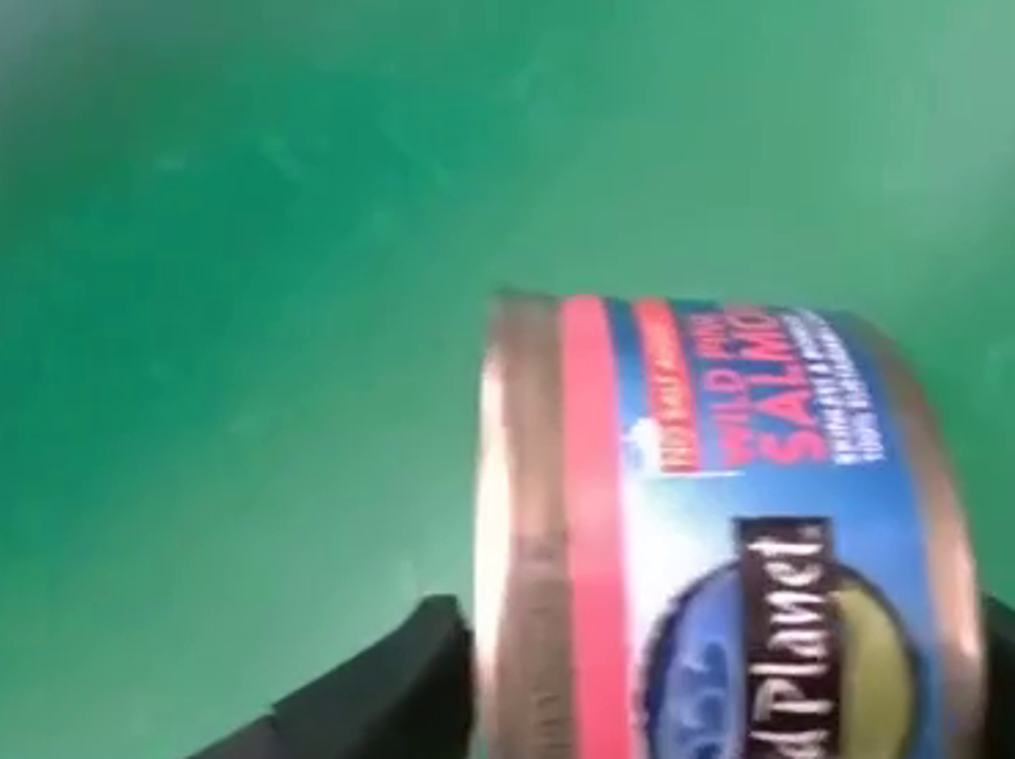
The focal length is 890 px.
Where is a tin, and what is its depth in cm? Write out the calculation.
Pixel: (724, 609)
Edges: (477, 635), (977, 635)
Apparent size = 977 - 477 = 500 px
Actual size ≈ 4.7 cm
Distance from the camera = focal length × actual size / apparent size = 890 × 4.7 / 500 = 8.4 cm
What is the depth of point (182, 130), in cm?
19.0
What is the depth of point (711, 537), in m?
0.082
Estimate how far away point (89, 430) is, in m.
0.172
